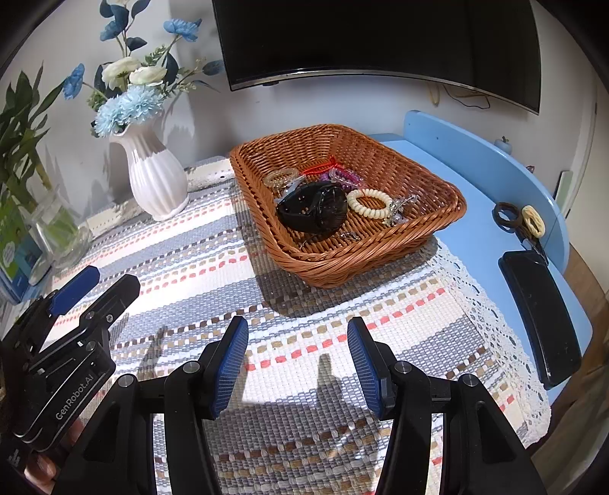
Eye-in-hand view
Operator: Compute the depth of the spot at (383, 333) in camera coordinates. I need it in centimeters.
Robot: 17.4 centimeters or so.
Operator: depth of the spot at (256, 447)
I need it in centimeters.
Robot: Depth: 12.5 centimeters.
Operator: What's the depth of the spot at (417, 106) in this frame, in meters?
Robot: It's 0.434 meters away.
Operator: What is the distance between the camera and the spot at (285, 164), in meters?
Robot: It's 0.362 meters away.
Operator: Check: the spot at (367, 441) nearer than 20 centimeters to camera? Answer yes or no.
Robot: Yes.
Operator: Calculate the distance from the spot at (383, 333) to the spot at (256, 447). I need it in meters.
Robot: Around 0.132 meters, point to point.
